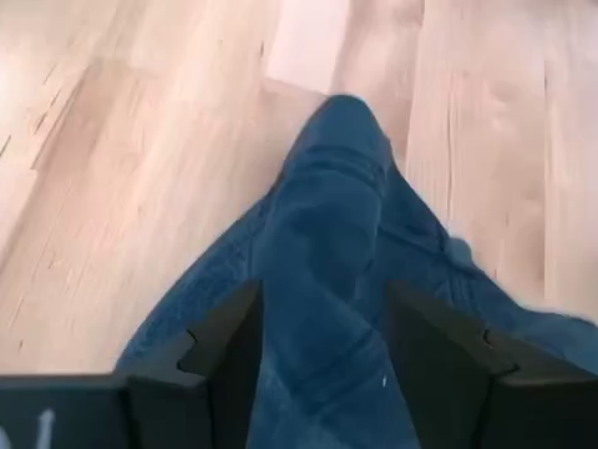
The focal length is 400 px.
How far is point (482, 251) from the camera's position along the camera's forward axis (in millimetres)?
228

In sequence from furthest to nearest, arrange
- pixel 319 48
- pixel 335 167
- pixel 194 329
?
1. pixel 319 48
2. pixel 335 167
3. pixel 194 329

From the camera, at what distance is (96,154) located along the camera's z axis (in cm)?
19.9

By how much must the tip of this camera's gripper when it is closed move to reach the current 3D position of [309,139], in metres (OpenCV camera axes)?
(-0.003, -0.059, 0.073)

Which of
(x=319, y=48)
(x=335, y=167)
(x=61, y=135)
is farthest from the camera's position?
(x=319, y=48)

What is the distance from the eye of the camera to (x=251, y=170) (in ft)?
0.70

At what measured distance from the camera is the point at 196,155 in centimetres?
21.0

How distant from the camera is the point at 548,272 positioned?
23.2 cm

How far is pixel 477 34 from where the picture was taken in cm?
28.0

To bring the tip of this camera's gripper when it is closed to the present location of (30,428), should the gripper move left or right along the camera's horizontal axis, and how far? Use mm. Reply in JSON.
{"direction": "left", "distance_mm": 31}

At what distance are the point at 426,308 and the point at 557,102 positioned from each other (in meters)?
0.26

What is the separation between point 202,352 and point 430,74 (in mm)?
248

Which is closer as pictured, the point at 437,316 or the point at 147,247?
the point at 437,316

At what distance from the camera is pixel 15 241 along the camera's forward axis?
0.18 m

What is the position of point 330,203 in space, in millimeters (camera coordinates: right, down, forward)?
(13, -9, 170)

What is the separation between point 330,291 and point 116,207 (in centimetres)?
11.0

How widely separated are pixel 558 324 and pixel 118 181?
0.800 ft

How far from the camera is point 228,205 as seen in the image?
20.5 cm

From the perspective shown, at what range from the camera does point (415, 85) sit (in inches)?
10.01

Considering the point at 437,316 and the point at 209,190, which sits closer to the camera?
the point at 437,316

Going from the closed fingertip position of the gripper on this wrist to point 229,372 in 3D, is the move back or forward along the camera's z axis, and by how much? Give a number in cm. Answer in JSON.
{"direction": "back", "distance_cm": 4.1}

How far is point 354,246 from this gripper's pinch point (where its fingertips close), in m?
0.07

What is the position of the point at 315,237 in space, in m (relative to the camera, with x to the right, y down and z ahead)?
(0.007, 0.006, 0.170)

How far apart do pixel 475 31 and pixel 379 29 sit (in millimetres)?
72

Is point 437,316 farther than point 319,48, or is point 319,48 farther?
point 319,48

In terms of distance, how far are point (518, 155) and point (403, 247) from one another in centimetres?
10.7

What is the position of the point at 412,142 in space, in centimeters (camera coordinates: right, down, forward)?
(6.7, -4.8, 24.0)
